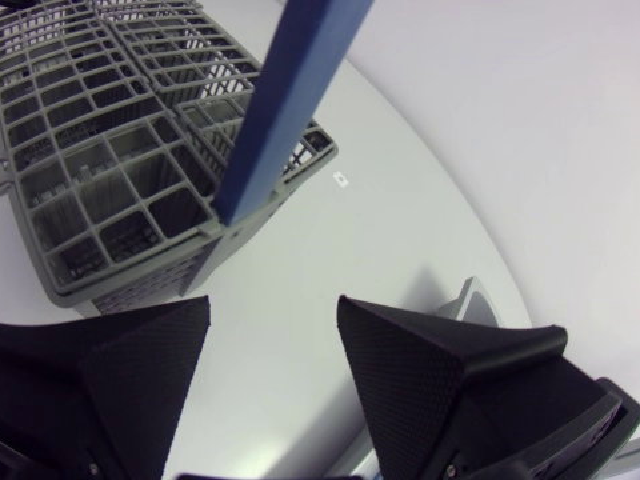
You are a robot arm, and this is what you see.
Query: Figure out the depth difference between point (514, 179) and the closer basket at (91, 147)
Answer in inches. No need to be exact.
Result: 15
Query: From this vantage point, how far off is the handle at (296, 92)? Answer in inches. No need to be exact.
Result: 3
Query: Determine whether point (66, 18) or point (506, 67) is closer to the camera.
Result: point (66, 18)
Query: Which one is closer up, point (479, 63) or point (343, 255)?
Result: point (343, 255)
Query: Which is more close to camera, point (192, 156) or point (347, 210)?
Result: point (192, 156)
